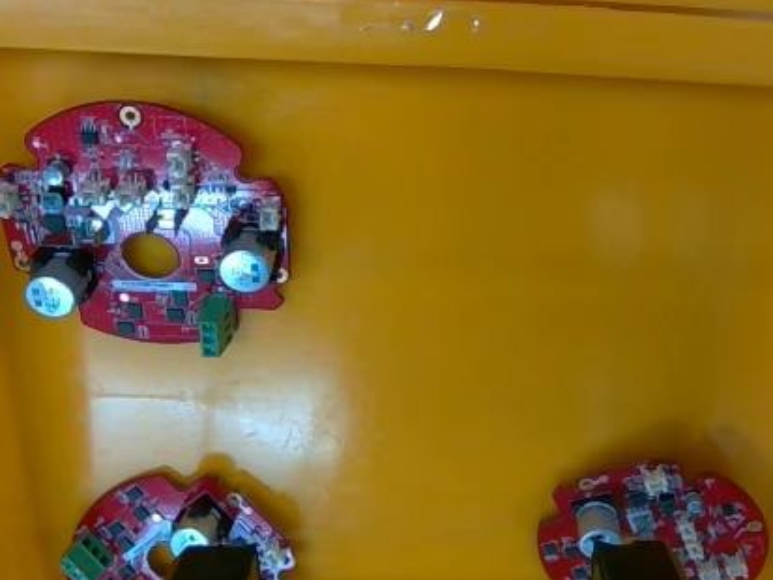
What would a ruler say the green connector block at (216,319) is, lengthwise?
A) 4 mm
B) 9 mm
C) 20 mm
C)

I'm wondering how far the green connector block at (216,319) is from the round red circuit board at (126,526).
A) 111 mm
B) 56 mm
A)

